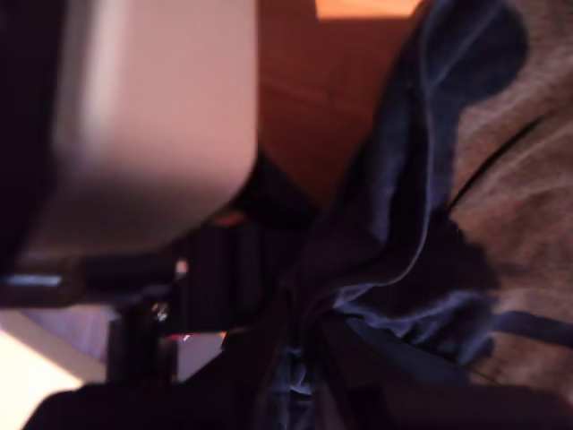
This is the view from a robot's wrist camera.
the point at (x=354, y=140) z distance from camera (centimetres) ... 17.7
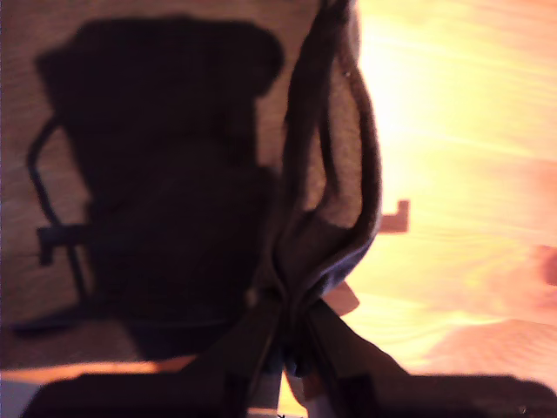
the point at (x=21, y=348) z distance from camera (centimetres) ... 22.0
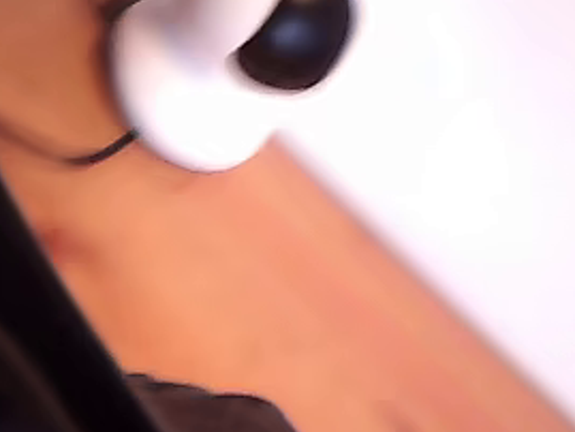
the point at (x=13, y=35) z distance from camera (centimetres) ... 43.1
